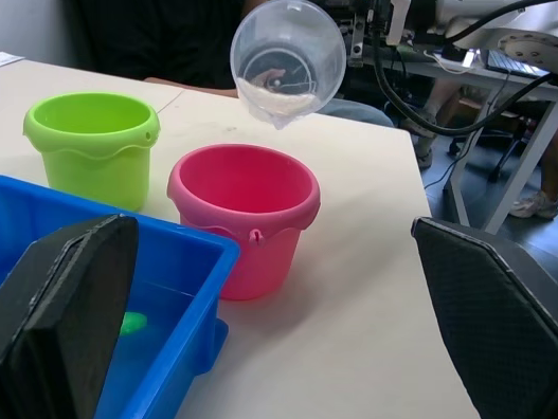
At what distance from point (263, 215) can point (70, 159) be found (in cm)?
17.6

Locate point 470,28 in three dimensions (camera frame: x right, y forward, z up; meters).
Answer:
(0.152, 0.332, 0.144)

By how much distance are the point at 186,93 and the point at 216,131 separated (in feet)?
0.582

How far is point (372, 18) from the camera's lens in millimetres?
329

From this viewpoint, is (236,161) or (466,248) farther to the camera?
(236,161)

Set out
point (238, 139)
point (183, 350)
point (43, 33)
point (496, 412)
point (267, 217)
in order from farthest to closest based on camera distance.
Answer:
point (43, 33), point (238, 139), point (267, 217), point (183, 350), point (496, 412)

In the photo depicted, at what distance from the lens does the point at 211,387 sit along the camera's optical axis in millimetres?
268

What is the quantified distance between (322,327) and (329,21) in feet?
0.770

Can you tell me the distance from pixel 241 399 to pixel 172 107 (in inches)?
20.61

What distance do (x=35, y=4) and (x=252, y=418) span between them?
90.6cm

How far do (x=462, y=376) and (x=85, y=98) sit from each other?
0.421m

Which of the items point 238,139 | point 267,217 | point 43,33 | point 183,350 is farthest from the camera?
point 43,33

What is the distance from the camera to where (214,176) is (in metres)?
0.365

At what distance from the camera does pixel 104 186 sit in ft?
1.218

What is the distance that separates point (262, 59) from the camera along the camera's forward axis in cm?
35.2

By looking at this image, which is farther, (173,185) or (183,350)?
(173,185)

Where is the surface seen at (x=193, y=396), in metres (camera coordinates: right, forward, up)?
(-0.054, 0.260, -0.117)

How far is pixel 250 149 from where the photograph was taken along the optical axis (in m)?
0.367

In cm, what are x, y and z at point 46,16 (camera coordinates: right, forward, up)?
(-47.8, 82.9, 39.7)

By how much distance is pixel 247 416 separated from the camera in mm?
259

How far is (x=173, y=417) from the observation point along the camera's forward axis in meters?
0.242

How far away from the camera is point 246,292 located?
1.069 feet

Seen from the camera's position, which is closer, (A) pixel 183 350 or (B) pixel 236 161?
(A) pixel 183 350
